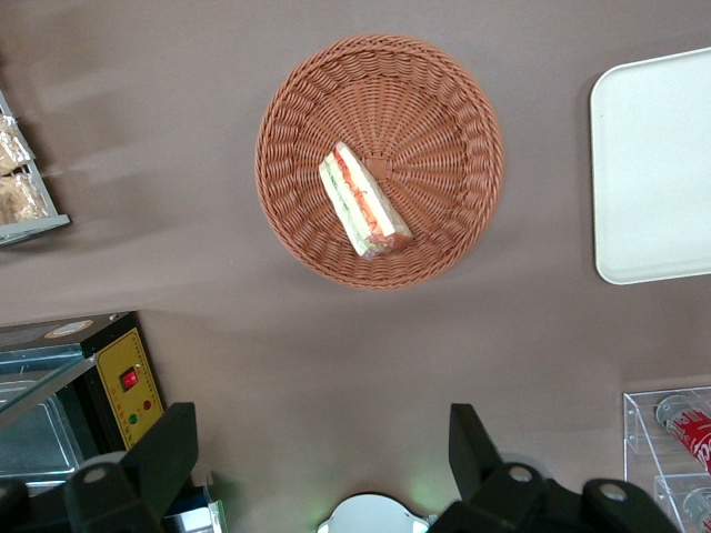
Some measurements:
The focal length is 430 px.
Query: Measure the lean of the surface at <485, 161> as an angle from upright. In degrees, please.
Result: 29°
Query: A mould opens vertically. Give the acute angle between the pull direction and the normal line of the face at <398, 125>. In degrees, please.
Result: 2°
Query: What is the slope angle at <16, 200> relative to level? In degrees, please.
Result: 13°
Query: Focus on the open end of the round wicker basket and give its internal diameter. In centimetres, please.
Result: 27.4 cm
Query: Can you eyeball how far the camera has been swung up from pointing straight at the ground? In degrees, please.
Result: 17°
